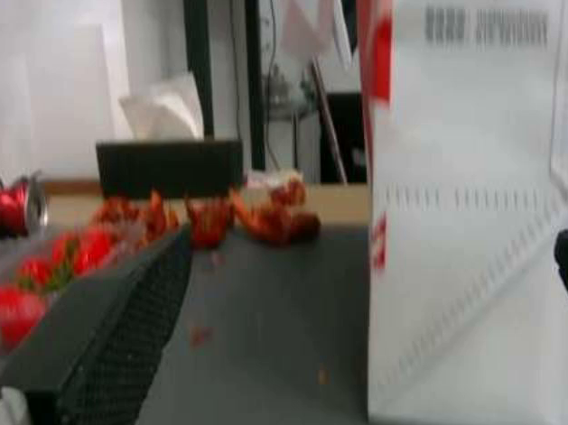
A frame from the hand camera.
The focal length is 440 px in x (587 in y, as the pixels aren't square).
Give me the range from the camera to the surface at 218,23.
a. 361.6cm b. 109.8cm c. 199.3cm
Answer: b
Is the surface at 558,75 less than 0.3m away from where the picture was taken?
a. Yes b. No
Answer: a
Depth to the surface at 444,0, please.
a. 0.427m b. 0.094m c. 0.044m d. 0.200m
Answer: d
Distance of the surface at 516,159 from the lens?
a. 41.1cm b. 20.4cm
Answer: b
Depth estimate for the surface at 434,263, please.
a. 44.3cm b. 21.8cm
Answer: b
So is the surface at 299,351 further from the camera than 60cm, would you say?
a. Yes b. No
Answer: b
